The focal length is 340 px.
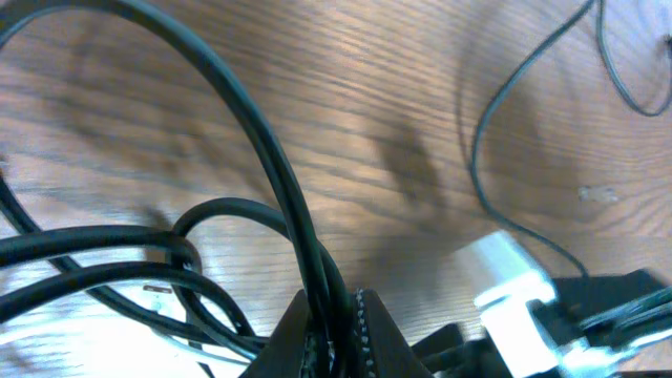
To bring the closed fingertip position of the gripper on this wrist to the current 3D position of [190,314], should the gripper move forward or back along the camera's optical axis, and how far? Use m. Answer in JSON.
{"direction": "forward", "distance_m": 0.057}

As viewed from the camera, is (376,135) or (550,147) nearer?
(376,135)

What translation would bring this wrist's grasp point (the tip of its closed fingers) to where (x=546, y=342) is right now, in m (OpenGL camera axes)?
(0.072, -0.019, -0.021)

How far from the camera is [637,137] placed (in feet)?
1.345

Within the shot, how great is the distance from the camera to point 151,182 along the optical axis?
0.519ft

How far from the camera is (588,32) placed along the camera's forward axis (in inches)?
13.34

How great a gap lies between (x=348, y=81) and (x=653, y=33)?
0.449m

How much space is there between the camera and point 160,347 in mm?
164

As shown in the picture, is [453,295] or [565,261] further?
[565,261]

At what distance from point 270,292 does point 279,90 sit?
112 millimetres

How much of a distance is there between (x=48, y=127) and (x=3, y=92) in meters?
0.018

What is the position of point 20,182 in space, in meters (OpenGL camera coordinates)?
(-0.128, 0.003, -0.135)

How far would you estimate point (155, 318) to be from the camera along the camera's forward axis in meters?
0.154

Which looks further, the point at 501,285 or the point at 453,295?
the point at 453,295

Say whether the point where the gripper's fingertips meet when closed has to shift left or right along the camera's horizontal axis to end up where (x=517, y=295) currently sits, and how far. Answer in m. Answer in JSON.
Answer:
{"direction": "right", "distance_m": 0.063}

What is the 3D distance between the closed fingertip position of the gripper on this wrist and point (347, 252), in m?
0.119

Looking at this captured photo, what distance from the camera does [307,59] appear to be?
0.631ft

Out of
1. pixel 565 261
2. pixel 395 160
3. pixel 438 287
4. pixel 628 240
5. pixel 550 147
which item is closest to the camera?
pixel 395 160

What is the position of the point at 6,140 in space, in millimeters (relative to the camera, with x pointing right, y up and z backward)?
(-130, 19, -133)

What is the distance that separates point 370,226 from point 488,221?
11.9cm

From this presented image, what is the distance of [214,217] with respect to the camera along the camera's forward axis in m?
0.174

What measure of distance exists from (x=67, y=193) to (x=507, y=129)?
0.977 feet

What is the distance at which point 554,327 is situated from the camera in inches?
4.66

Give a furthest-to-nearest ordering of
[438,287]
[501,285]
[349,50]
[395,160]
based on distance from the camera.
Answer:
[438,287] → [395,160] → [349,50] → [501,285]

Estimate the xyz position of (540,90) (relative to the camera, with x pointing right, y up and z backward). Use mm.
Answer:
(182, 89, -305)

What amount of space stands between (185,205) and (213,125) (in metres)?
0.042

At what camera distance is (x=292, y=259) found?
19.6 cm
